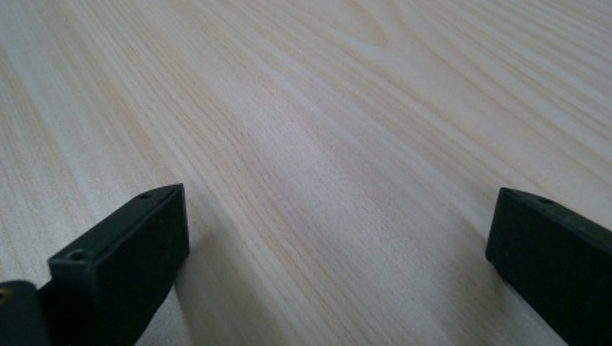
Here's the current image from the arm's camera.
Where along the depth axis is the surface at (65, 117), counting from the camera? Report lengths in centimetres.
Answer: ~12 centimetres.
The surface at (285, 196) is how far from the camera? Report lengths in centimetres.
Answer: ~11 centimetres.
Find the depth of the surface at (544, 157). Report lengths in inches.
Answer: ~4 inches.
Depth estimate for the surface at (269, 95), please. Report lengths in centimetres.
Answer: ~13 centimetres.
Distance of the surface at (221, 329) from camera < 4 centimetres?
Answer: No.
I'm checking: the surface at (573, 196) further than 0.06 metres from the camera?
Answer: Yes.
